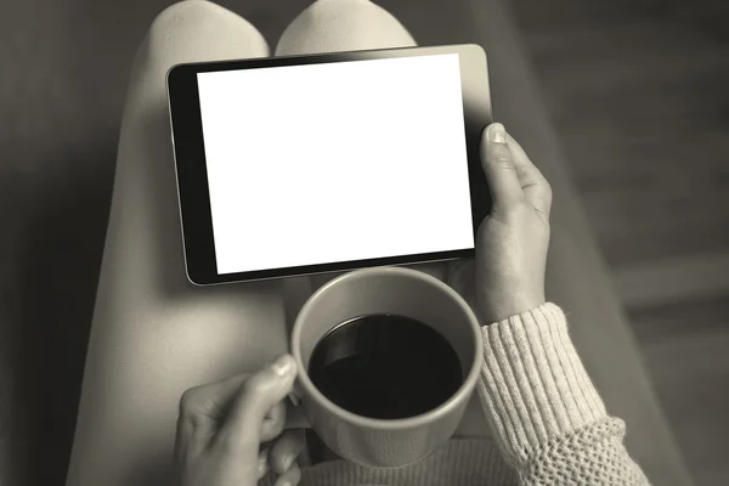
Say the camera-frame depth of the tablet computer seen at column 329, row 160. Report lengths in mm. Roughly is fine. I'd estimate 644 mm.
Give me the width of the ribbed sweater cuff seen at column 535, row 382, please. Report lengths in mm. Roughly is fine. Around 80 mm, I'd say.
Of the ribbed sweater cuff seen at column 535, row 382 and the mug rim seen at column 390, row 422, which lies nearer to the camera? It's the mug rim.
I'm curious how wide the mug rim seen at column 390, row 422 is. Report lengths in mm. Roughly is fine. Just about 95 mm.
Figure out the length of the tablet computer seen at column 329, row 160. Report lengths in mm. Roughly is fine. I'd put the tablet computer seen at column 329, row 160 at 192 mm.
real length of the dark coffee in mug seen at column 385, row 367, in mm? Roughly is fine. Around 86 mm, longest side.
